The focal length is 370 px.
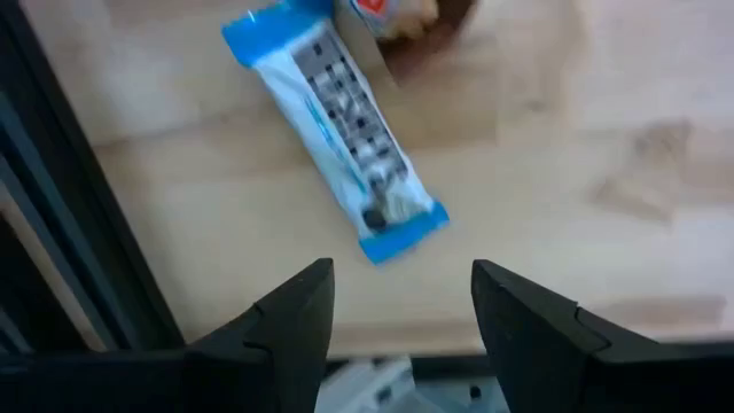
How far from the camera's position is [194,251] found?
165 mm

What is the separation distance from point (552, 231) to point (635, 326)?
0.067 metres

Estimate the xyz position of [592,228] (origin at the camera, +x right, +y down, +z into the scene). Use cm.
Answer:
(8.7, 0.7, 14.5)

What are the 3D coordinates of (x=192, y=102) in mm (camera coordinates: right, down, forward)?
(-65, -39, 134)

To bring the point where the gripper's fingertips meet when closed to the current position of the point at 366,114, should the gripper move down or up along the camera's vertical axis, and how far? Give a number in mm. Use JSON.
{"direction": "up", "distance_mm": 50}

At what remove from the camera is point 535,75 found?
4.77 inches

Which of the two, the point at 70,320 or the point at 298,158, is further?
the point at 70,320

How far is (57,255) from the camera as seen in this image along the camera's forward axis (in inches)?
5.70

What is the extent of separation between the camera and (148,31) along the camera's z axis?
0.124m

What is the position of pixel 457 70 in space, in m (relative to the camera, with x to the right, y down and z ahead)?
(0.029, -0.046, 0.122)

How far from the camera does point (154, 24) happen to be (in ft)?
0.403

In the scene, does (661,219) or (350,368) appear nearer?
(661,219)

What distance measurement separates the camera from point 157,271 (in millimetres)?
172

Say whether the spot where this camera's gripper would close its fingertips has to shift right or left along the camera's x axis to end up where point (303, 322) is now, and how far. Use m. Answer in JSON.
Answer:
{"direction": "left", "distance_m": 0.023}

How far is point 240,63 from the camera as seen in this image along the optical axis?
0.415 feet

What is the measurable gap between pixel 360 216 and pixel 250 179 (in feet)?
0.155

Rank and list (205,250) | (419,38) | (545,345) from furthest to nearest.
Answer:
(205,250)
(419,38)
(545,345)

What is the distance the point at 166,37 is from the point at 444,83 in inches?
3.74

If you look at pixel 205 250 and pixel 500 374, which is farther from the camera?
pixel 205 250

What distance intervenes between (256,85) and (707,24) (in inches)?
5.62

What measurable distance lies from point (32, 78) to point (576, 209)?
20.2cm

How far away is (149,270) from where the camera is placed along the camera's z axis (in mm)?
171

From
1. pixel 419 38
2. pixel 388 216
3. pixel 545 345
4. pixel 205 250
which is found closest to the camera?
pixel 545 345

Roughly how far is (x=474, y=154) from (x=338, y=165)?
1.94 inches

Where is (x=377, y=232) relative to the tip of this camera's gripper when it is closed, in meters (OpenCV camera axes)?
(-0.007, -0.011, 0.030)

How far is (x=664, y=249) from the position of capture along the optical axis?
5.75 inches

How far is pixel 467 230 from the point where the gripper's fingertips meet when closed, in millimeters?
50
